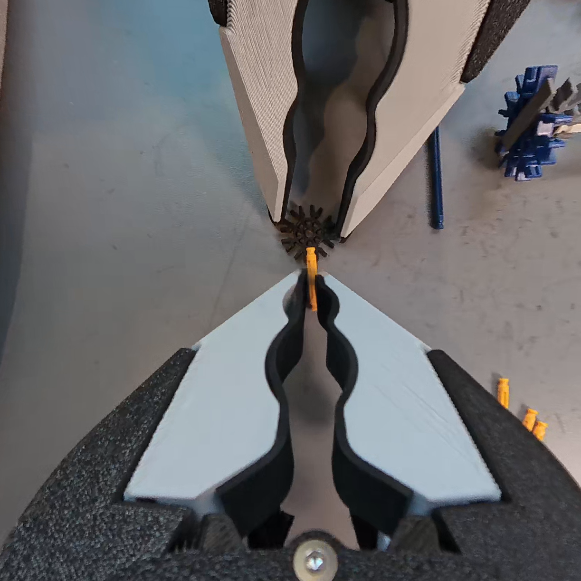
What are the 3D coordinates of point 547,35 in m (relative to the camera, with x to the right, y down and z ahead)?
(0.111, -0.108, 0.166)

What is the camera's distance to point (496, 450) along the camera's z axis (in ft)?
0.220

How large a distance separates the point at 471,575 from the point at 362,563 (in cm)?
1.4

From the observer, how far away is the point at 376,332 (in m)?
0.101

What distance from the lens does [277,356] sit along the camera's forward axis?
0.321 feet

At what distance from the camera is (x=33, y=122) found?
17.1 cm

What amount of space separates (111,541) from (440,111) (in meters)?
0.132

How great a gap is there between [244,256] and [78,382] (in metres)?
0.084

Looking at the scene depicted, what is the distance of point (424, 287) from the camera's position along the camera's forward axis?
0.156 meters

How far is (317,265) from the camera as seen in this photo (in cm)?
15.9

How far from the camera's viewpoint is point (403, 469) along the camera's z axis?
0.065 m

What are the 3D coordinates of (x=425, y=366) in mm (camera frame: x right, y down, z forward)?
(33, 19, 88)

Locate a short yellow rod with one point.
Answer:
(311, 273)

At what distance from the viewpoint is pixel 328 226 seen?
16.0 centimetres
